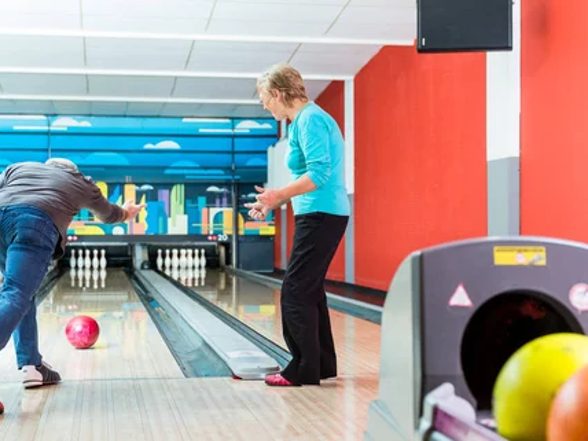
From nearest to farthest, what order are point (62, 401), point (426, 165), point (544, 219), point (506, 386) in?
point (506, 386) → point (62, 401) → point (544, 219) → point (426, 165)

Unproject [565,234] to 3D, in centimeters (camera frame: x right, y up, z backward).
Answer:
(140, -7, -456)

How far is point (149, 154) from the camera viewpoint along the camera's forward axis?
37.6 ft

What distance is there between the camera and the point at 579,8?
445cm

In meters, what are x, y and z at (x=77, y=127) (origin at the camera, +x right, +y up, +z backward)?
(-2.76, 1.19, -11.39)

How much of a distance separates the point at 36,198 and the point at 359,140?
620 cm

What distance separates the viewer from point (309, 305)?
9.74ft

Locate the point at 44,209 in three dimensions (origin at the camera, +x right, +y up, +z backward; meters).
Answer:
(-0.79, 0.03, -2.84)

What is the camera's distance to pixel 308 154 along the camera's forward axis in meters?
2.94

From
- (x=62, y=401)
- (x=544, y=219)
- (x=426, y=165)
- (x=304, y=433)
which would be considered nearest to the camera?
(x=304, y=433)

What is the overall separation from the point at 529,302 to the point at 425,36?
3.45m

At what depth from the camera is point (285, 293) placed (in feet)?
9.83

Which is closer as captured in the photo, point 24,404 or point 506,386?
point 506,386

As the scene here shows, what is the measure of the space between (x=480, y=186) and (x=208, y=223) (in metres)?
6.44

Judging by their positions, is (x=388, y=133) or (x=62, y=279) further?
(x=62, y=279)

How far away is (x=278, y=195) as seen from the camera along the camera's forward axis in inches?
112

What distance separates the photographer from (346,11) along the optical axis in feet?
20.4

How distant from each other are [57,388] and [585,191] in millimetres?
2682

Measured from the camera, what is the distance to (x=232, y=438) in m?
2.29

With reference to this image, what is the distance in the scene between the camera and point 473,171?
5735 mm

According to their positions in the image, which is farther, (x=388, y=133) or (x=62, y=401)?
(x=388, y=133)

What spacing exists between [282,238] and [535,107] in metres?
7.45

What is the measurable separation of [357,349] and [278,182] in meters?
6.97
